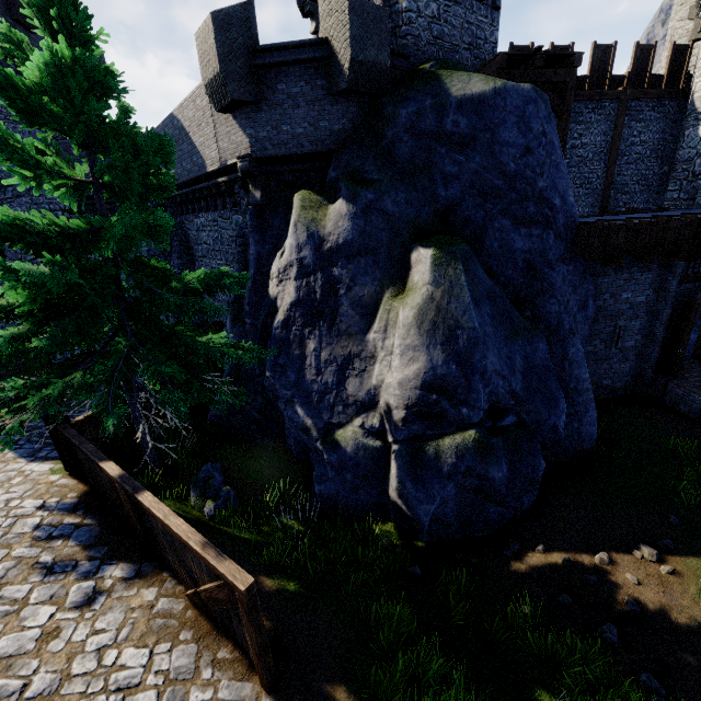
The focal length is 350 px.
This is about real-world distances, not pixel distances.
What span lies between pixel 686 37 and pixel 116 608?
31770mm

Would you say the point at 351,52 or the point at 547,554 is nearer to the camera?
the point at 547,554

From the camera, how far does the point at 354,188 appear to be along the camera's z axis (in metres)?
8.88

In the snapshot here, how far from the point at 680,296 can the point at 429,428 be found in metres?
10.1

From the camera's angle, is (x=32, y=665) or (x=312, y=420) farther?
(x=312, y=420)

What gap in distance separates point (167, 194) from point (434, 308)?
6550mm

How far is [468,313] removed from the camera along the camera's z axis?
7641 millimetres

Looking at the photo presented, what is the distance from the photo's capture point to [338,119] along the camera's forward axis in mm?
9750

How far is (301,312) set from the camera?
357 inches

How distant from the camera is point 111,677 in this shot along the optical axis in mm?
4305

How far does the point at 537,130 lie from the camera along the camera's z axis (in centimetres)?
943

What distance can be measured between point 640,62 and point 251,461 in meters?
23.6

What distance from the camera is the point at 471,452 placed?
7375 millimetres

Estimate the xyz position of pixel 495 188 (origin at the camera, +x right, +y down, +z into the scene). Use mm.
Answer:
(3801, -4231, 9180)

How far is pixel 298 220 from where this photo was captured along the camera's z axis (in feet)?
30.5

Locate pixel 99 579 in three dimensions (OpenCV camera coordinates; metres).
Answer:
(-3.85, 3.52, 5.38)

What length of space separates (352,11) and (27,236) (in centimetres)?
859

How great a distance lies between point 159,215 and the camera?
615cm

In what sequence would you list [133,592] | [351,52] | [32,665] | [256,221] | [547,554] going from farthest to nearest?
[256,221] > [351,52] > [547,554] > [133,592] > [32,665]

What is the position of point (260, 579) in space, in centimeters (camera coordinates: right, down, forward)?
(-156, 397, 606)

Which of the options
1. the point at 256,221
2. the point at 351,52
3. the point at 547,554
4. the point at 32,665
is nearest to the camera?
the point at 32,665

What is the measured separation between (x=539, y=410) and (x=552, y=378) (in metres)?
1.13

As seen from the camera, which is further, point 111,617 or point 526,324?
point 526,324
